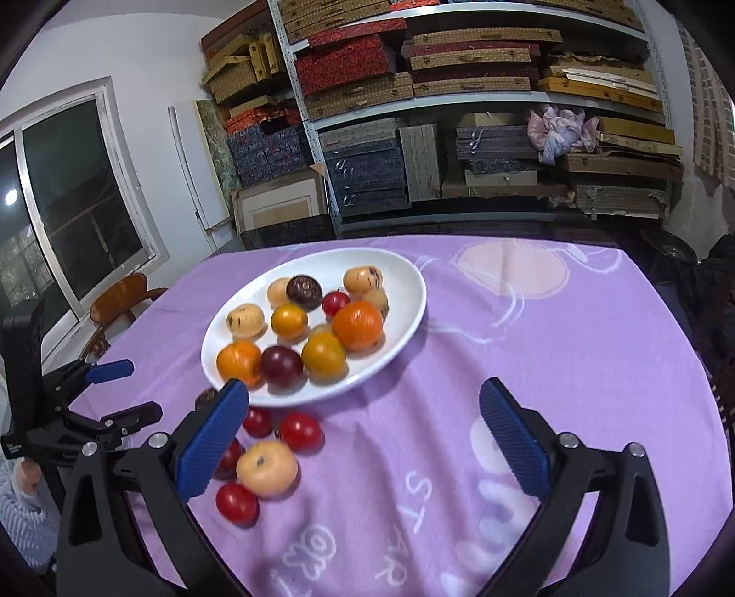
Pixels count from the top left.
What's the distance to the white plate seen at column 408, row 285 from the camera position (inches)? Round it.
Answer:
12 in from the camera.
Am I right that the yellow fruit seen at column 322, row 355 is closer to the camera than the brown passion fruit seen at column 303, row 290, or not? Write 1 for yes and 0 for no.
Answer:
1
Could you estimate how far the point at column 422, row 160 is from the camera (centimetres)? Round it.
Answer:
Approximately 120 cm.
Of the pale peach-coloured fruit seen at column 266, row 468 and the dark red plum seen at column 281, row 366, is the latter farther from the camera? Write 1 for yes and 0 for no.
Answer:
1
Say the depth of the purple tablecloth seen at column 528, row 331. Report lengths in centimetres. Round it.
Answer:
Maybe 23 cm.
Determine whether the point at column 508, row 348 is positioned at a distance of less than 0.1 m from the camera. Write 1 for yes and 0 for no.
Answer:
0
